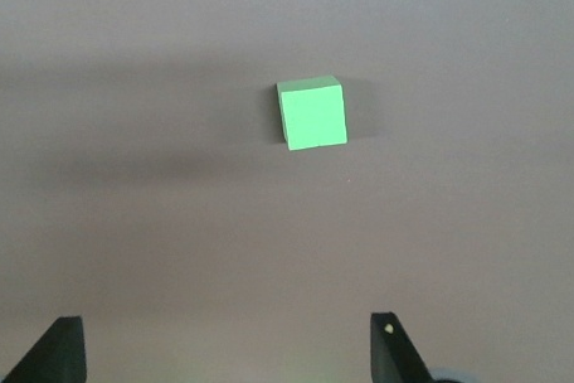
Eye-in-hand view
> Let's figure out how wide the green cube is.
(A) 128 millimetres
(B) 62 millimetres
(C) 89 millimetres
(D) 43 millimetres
B
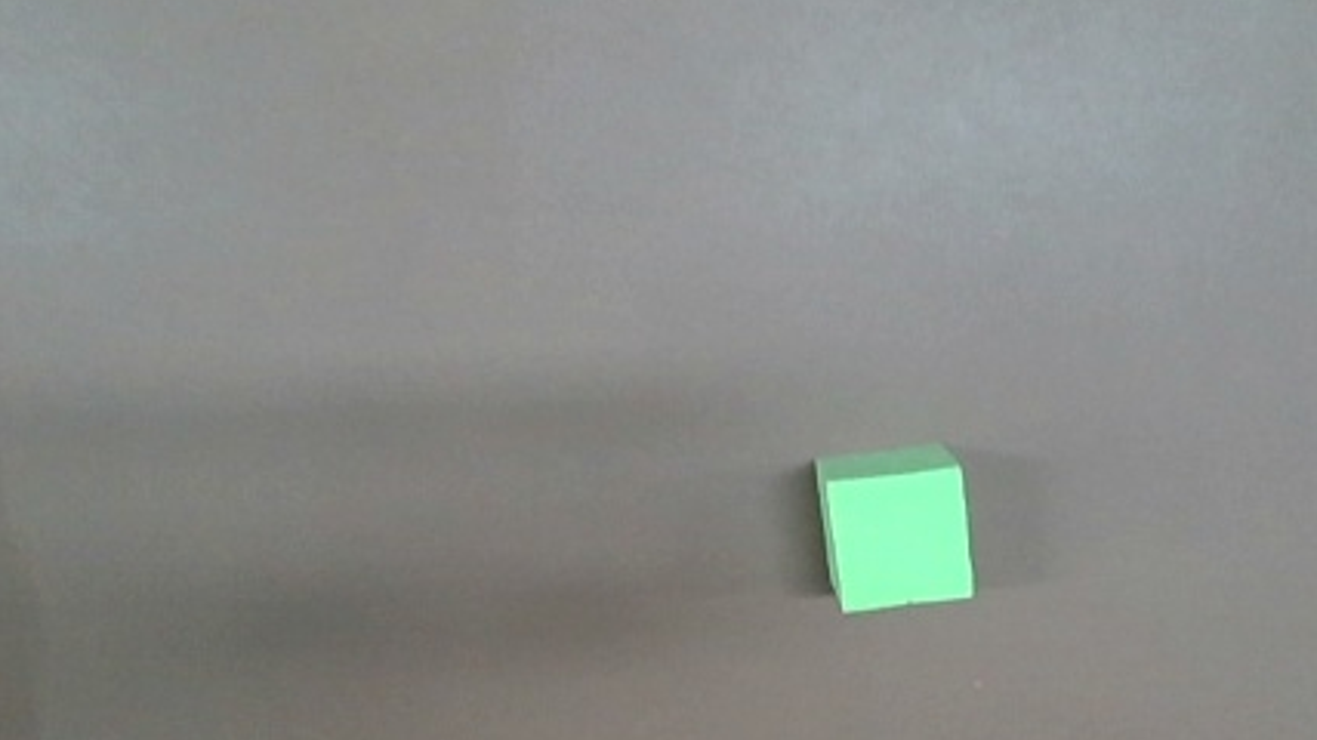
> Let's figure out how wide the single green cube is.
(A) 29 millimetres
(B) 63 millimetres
B
